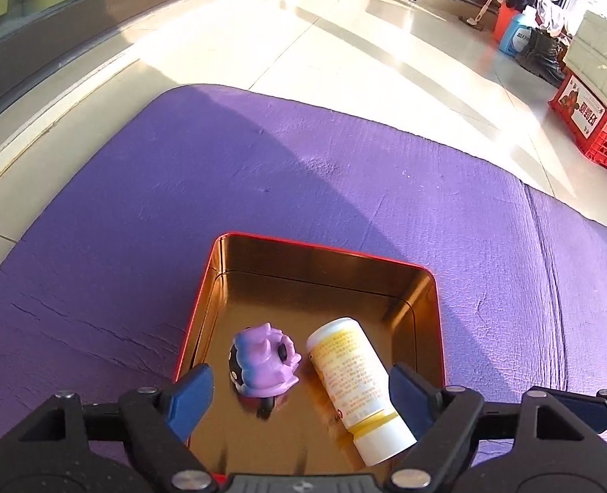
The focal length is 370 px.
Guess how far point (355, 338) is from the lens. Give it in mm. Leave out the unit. 261
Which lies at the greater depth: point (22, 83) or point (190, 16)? point (190, 16)
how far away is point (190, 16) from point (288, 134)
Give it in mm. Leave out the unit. 614
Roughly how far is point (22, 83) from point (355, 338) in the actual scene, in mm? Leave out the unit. 691
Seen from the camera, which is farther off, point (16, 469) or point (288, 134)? point (288, 134)
